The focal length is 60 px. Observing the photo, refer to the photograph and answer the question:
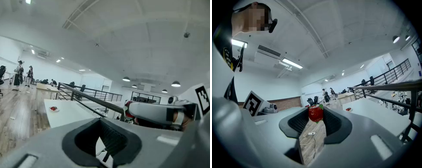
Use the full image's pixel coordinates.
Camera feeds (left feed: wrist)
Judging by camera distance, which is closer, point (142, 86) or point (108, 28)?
point (108, 28)

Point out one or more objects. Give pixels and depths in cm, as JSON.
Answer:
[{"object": "plate", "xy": [53, 109], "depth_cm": 69.7}]

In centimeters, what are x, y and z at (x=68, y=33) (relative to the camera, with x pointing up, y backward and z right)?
(234.9, -231.5, -162.5)

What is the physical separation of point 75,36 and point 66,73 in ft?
13.218

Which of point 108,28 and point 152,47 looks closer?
point 108,28

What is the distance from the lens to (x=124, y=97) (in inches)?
259.45

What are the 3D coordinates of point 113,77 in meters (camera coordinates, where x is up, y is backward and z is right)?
(0.557, -5.956, 0.734)

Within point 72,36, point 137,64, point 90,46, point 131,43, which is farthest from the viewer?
point 137,64

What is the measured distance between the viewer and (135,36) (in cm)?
249.2

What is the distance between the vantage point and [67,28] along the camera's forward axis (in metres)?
2.144

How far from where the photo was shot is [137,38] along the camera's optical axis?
259.3 centimetres

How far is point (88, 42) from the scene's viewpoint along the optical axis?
321.3cm

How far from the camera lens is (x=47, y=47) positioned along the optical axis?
1861mm

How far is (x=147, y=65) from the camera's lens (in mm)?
4233

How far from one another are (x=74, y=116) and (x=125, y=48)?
13.068 feet

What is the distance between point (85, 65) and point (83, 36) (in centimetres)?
158.2

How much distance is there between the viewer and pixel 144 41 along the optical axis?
2.613 meters

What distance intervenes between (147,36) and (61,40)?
3.835 m
